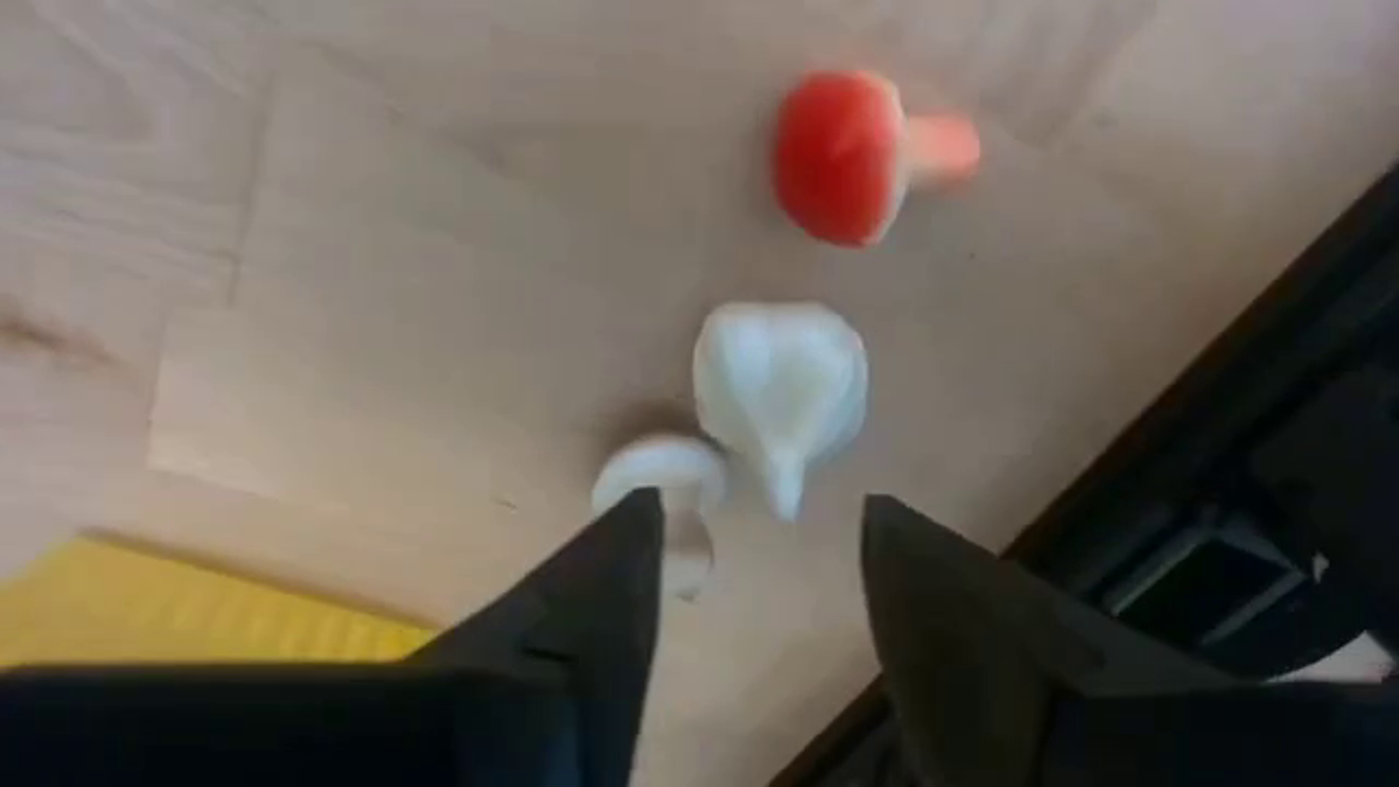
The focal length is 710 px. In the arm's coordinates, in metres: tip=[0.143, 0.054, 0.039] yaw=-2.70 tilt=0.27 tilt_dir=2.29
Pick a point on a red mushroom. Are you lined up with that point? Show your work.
Red mushroom: at (853, 154)
Going straight down, the gripper lands at: (751, 414)
Gap right in the picture ~ 0.014 m
Gap up in the picture ~ 0.046 m
Picture right, in the arm's axes = (cos(yaw), sin(yaw)) = (cos(-2.70), sin(-2.70)) = (-0.904, -0.427)
Picture up, in the arm's axes = (-sin(yaw), cos(yaw)) = (0.427, -0.904)
Move = gap right * picture right + gap up * picture up = 0.014 * (-0.904, -0.427) + 0.046 * (0.427, -0.904) = (0.007, -0.048) m
New position = tip + move = (0.143, 0.054) + (0.007, -0.048) = (0.150, 0.006) m
Length of the move = sqrt(0.007**2 + (-0.048)**2) = 0.049 m
Lined up (within 0.02 m)? 0.049 >= 0.02, so no
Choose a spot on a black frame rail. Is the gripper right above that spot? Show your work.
Black frame rail: at (1225, 482)
Going straight down, the gripper lands at: (751, 414)
Gap right in the picture ~ 0.109 m
Gap up in the picture ~ -0.028 m
Picture right, in the arm's axes = (cos(yaw), sin(yaw)) = (cos(-2.70), sin(-2.70)) = (-0.904, -0.427)
Picture up, in the arm's axes = (-sin(yaw), cos(yaw)) = (0.427, -0.904)
Move = gap right * picture right + gap up * picture up = 0.109 * (-0.904, -0.427) + (-0.028) * (0.427, -0.904) = (-0.110, -0.021) m
New position = tip + move = (0.143, 0.054) + (-0.110, -0.021) = (0.033, 0.033) m
Length of the move = sqrt((-0.110)**2 + (-0.021)**2) = 0.112 m
Lined up (within 0.02 m)? 0.112 >= 0.02, so no
